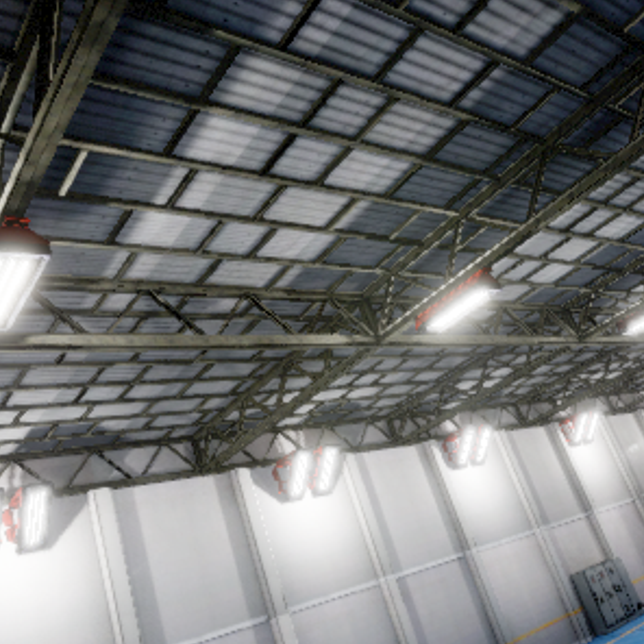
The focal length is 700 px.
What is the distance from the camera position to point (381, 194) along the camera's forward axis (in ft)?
35.9

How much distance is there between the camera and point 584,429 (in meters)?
29.9

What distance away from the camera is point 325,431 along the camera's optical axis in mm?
22068

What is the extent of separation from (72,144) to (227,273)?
13.6 feet

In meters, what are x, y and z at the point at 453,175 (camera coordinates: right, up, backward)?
(2.09, 2.31, -11.10)

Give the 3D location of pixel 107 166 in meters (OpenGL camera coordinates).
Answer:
(-2.57, 1.85, -8.45)

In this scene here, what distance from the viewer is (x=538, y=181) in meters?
11.0

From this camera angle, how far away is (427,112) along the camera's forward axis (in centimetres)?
943

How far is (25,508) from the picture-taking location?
14.9m

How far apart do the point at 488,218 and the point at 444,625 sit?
13.9 metres

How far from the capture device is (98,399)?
1479 cm

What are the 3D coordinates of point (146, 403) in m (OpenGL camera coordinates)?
(-3.99, -1.89, -15.89)

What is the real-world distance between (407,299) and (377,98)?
6.59 m

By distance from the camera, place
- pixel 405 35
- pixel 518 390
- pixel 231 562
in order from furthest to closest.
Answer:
1. pixel 518 390
2. pixel 231 562
3. pixel 405 35

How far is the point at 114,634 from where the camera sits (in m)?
15.3

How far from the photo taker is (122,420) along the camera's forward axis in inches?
646

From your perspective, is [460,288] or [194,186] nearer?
[194,186]

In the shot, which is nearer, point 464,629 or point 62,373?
point 62,373

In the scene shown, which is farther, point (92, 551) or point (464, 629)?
point (464, 629)

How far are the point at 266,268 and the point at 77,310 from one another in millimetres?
3139

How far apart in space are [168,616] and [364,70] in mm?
13361

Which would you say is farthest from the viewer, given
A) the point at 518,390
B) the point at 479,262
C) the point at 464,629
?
the point at 518,390

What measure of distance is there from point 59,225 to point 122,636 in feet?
33.7
